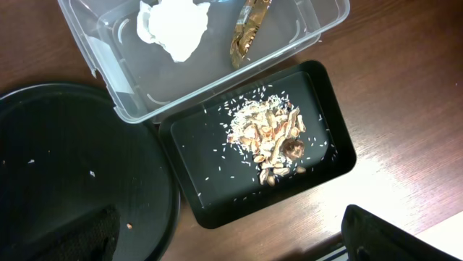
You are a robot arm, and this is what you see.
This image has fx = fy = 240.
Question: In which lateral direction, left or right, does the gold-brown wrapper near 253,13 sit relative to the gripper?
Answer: right

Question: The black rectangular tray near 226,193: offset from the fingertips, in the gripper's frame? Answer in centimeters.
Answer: 0.7 centimeters to the left, 19.1 centimeters down and 24.7 centimeters forward

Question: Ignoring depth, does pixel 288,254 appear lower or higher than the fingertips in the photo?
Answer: lower

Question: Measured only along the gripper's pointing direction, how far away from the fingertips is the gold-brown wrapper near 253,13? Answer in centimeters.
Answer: 32.3 centimeters

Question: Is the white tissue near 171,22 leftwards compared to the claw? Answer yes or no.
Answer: yes

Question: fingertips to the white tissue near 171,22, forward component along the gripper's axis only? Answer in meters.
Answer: 0.272 meters

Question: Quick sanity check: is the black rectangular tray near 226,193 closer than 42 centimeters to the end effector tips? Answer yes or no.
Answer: yes

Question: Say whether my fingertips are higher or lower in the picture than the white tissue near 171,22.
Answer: lower

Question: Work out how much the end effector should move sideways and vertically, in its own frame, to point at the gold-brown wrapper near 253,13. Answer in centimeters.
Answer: 3.4 centimeters to the right and 8.5 centimeters up

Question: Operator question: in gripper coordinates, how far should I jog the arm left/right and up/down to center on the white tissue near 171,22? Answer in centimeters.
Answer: 8.0 centimeters to the left and 7.3 centimeters up

